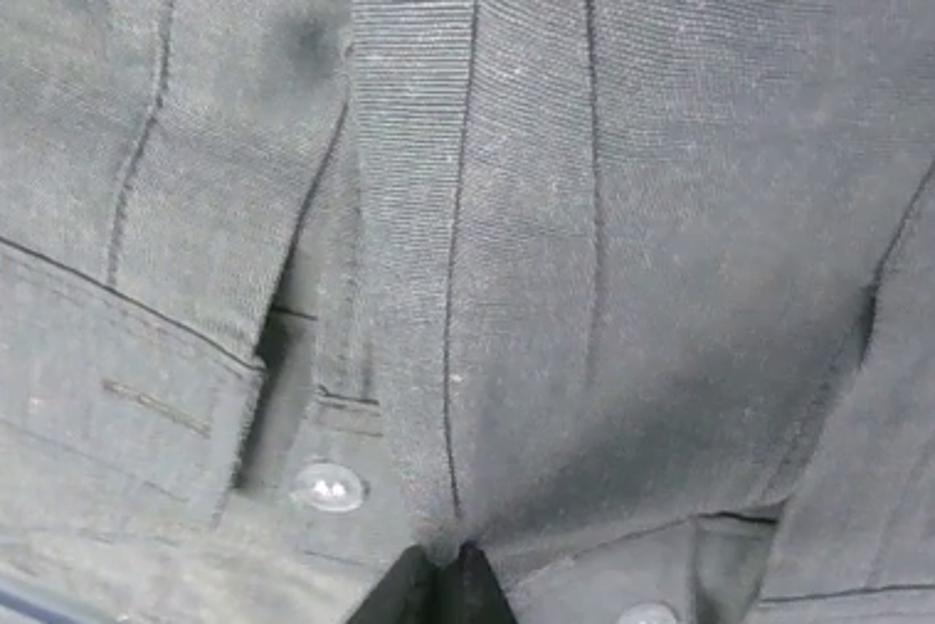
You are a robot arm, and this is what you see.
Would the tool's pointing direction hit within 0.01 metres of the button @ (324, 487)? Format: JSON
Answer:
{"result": false}
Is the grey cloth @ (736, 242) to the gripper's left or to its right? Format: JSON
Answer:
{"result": "right"}
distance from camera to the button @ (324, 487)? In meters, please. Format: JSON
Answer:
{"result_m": 0.183}
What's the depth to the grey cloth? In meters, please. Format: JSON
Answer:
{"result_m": 0.124}
